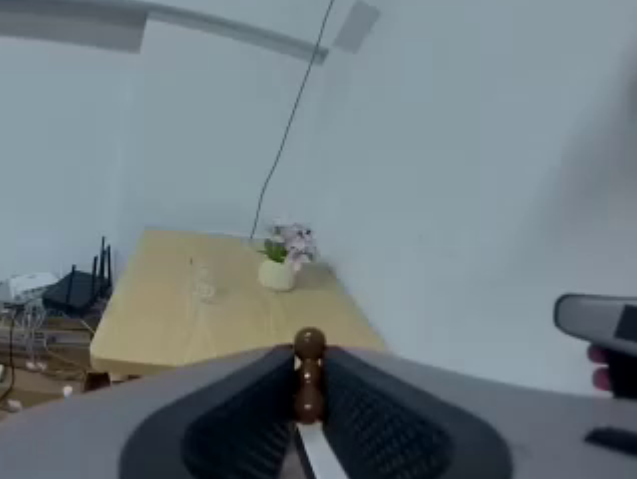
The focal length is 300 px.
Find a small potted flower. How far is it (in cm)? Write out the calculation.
Pixel: (289, 247)
Edge pixels: (284, 291), (291, 226)
Size in pixels = √((291 − 284)² + (291 − 226)²) = 65 px
Actual size ≈ 17.7 cm
Distance from the camera = focal length × actual size / size in pixels = 300 × 17.7 / 65 = 81.7 cm
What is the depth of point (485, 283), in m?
0.48
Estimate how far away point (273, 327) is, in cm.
63.9
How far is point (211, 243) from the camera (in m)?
0.95
